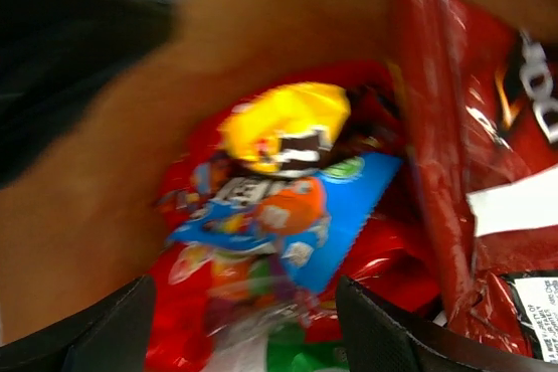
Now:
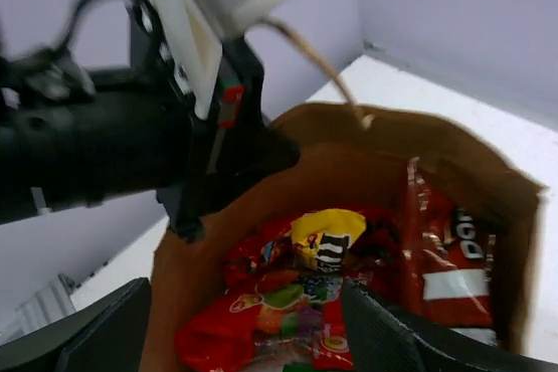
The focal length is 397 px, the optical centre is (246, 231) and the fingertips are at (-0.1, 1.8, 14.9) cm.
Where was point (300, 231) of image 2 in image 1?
[240, 140]
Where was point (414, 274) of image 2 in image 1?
[451, 202]
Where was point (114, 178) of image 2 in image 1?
out of view
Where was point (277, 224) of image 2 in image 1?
[205, 133]
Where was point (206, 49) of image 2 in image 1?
out of view
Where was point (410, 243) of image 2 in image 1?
[435, 141]
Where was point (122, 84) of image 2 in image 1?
out of view
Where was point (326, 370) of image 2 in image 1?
[325, 342]
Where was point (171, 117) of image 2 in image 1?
out of view
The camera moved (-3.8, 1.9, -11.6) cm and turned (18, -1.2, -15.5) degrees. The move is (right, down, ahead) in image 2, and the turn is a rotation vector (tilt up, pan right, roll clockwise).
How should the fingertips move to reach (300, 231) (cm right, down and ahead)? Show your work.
In image 1: (240, 140)
Lens distortion: small
Corrected for the turn = (240, 140) rotated by (-18, 1.2, 15.5) degrees = (256, 268)
Parallax in x = 256 - 300 = -44 px
Pixels from centre = 256 - 246 = 10 px
Depth = (focal length · move right - pixels from centre · move ahead) / parallax = (397 · (-3.8) - 10 · (-11.6)) / (-44) = (-1508.6 - (-116)) / (-44) = -1392.6 / (-44) = 31.6 cm
Right of the camera = (x - centre x) · depth / focal length = (300 - 246) · 31.6 / 397 = 4.3 cm
Down from the camera = (y - centre y) · depth / focal length = (231 - 231) · 31.6 / 397 = 0.0 cm
Offset = (right, down, depth) - fingertips = (4.3, 0.0, 31.6) - (-0.1, 1.8, 14.9) = (4.4, -1.8, 16.7) cm
Between the fingers? no
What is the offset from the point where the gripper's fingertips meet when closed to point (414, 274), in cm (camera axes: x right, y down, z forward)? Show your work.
In image 1: (451, 202)
Lens distortion: small
Corrected for the turn = (451, 202) rotated by (-18, 1.2, 15.5) degrees = (455, 389)
Parallax in y = 389 - 274 = 115 px
Pixels from centre = 389 - 231 = 158 px
Depth = (focal length · move down - pixels from centre · move ahead) / parallax = (397 · 1.9 - 158 · (-11.6)) / 115 = (754.3 - (-1832.8)) / 115 = 2587.1 / 115 = 22.5 cm
Right of the camera = (x - centre x) · depth / focal length = (414 - 246) · 22.5 / 397 = 9.5 cm
Down from the camera = (y - centre y) · depth / focal length = (274 - 231) · 22.5 / 397 = 2.4 cm
Offset = (right, down, depth) - fingertips = (9.5, 2.4, 22.5) - (-0.1, 1.8, 14.9) = (9.6, 0.6, 7.6) cm
Between the fingers? no
